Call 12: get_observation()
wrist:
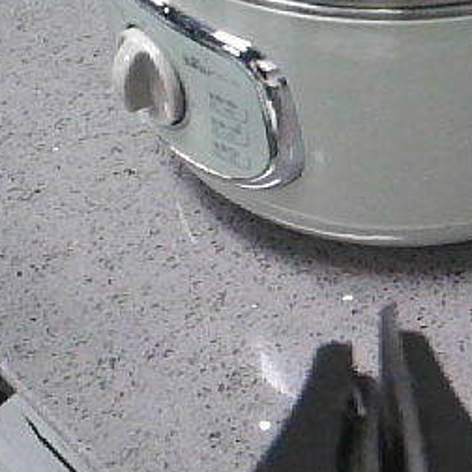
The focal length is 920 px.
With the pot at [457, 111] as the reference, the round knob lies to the left in the picture.
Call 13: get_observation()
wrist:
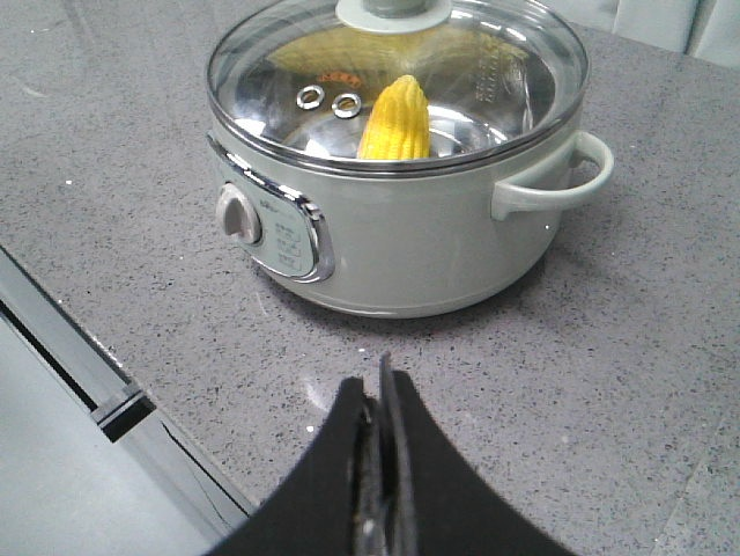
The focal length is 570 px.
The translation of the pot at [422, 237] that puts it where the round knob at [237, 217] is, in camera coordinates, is 110 mm to the left, 14 mm up and 36 mm forward.
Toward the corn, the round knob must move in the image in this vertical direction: up.
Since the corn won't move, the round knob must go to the right in the image to meet it.
